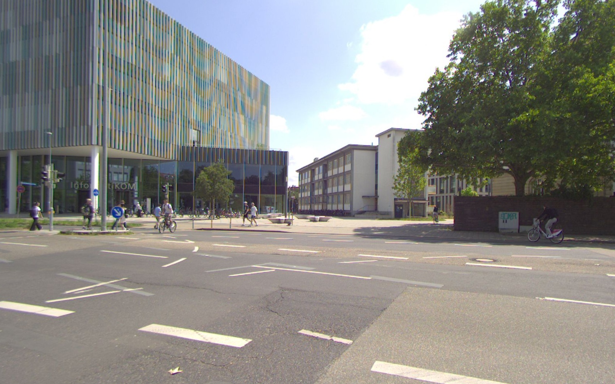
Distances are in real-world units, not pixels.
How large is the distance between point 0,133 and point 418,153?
52260mm

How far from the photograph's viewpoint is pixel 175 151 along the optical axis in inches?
2278

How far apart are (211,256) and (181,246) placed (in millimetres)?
2509

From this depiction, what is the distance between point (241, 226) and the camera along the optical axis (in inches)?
1040

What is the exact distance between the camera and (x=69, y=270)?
25.0 feet

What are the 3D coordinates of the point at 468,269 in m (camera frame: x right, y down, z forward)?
(3.61, 1.68, 8.47)

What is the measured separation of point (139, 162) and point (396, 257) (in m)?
54.3

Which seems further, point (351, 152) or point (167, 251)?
point (351, 152)

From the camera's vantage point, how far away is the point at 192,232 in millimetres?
18303

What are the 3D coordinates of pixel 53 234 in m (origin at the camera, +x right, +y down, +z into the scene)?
(-10.20, 1.65, 15.31)

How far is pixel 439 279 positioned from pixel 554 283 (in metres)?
2.09

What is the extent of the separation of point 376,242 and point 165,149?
4834 cm

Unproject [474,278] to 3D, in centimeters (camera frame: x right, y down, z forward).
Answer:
(336, 167, 756)

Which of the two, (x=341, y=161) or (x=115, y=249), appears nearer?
(x=115, y=249)

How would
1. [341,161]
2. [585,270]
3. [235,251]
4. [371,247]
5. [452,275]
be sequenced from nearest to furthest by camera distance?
1. [452,275]
2. [585,270]
3. [235,251]
4. [371,247]
5. [341,161]

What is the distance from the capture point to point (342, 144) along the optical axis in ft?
212

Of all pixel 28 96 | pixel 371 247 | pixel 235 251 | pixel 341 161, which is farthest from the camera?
pixel 341 161

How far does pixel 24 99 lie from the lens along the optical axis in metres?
48.5

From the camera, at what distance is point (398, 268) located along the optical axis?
8444 mm

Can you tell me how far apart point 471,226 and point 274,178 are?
3914 centimetres

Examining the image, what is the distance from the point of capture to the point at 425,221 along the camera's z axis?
32.7 meters

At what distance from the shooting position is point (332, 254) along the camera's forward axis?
33.9 feet

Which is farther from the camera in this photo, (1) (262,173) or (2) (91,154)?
(1) (262,173)
